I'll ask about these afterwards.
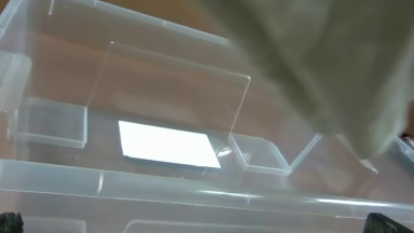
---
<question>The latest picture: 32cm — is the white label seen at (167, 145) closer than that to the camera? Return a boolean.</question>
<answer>False</answer>
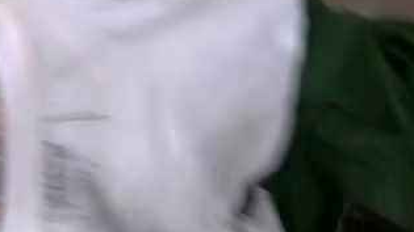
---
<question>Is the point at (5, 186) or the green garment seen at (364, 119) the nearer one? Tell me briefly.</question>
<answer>I'd say the point at (5, 186).</answer>
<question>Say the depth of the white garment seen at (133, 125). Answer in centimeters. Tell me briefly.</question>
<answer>Looks like 20.6cm.</answer>
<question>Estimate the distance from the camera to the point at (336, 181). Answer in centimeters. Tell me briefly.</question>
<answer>Approximately 27.5cm.</answer>
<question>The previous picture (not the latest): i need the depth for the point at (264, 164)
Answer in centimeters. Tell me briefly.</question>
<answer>It's 47.6cm away.</answer>
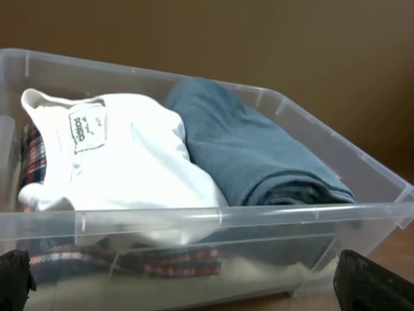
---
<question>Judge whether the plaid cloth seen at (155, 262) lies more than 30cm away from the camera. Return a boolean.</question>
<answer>False</answer>
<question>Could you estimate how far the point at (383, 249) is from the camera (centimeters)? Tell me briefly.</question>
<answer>The point at (383, 249) sits about 46.0cm away.</answer>
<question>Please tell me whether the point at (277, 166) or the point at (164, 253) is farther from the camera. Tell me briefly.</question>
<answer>The point at (277, 166) lies farther out.</answer>
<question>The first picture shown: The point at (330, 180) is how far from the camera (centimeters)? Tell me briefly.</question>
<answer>That's 42.1cm.</answer>
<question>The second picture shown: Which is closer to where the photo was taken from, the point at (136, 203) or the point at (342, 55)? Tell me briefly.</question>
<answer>The point at (136, 203) is nearer.</answer>
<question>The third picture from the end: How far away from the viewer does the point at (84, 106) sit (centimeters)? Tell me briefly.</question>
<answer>41.9cm or so.</answer>
